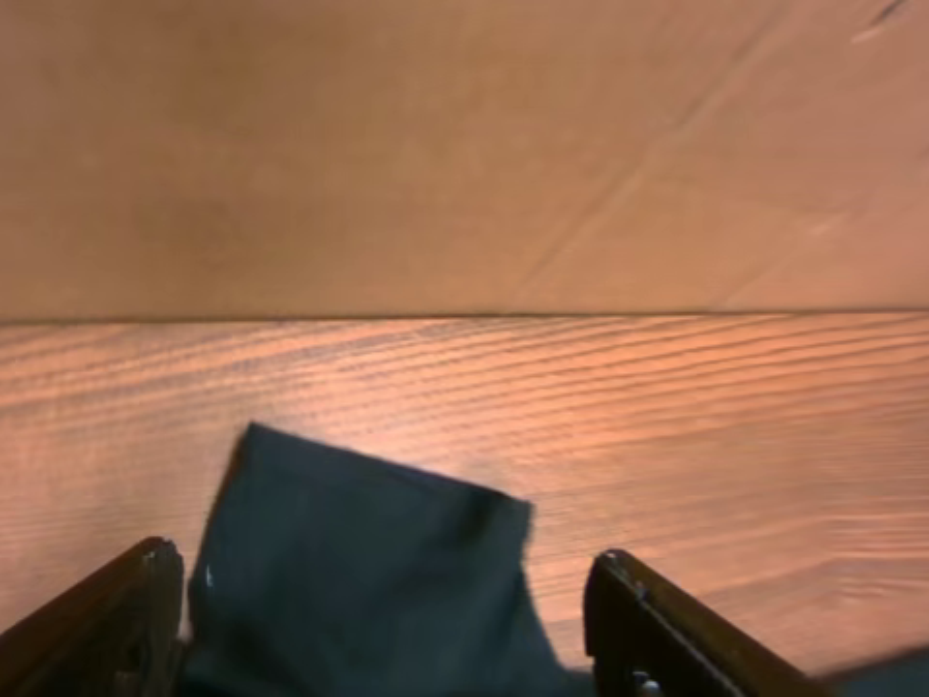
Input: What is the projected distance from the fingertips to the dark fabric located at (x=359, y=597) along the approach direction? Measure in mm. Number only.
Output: 137
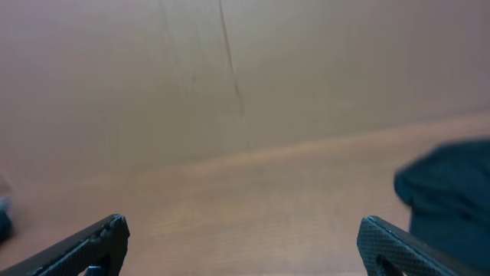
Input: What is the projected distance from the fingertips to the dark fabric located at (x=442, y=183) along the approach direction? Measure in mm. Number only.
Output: 242
